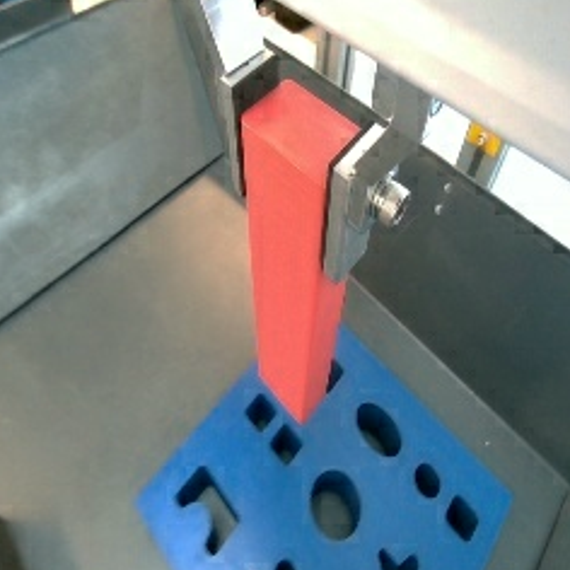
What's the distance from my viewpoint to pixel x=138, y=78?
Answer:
Looks like 21.1 inches.
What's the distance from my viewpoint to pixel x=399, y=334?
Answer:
Looks like 18.1 inches.
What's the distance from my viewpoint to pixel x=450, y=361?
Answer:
Looks like 17.1 inches.
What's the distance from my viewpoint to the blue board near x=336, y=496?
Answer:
Looks like 14.4 inches.
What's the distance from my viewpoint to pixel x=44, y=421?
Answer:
Looks like 15.5 inches.
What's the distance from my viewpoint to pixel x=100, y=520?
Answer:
Looks like 13.9 inches.
